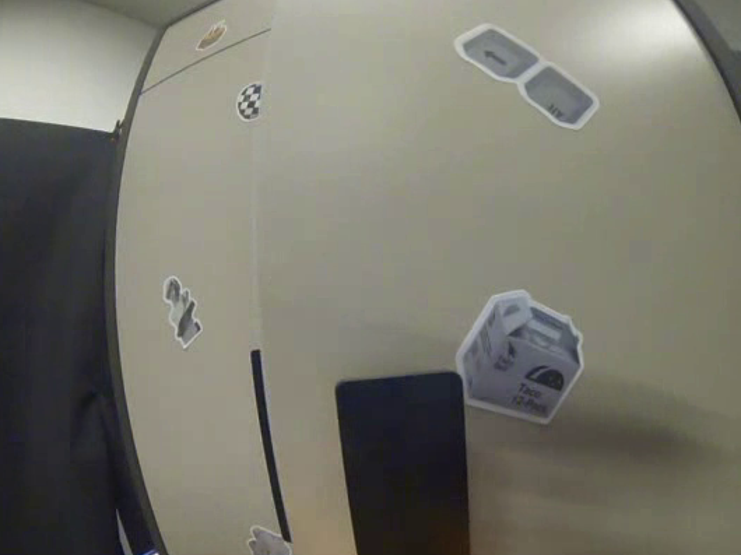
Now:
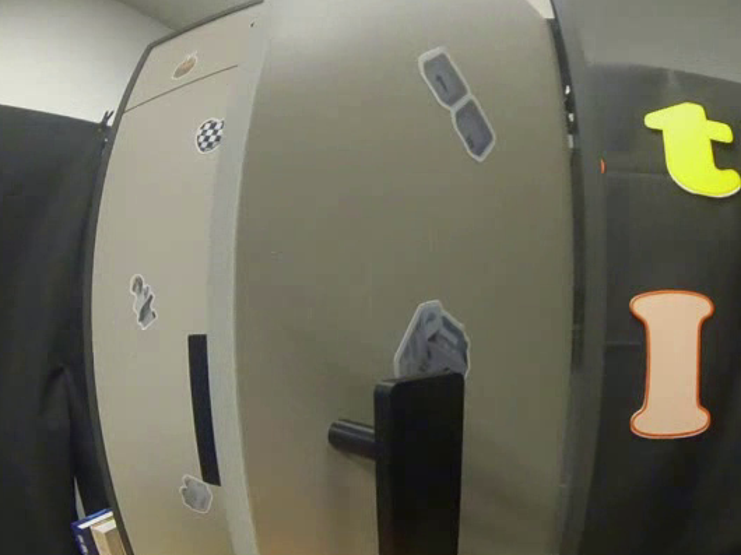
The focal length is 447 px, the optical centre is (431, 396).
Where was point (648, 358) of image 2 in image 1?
hidden
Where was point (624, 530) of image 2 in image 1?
hidden
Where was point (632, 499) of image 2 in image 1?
hidden
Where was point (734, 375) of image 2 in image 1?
out of view
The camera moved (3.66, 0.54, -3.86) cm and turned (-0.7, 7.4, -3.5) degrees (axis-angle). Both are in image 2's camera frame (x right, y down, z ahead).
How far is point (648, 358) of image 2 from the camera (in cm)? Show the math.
Same point in image 1: hidden, so can't triangulate
Depth by eye ~ 57.1 cm
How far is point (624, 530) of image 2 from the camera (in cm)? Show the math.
Same point in image 1: hidden, so can't triangulate
Depth by eye ~ 61.6 cm
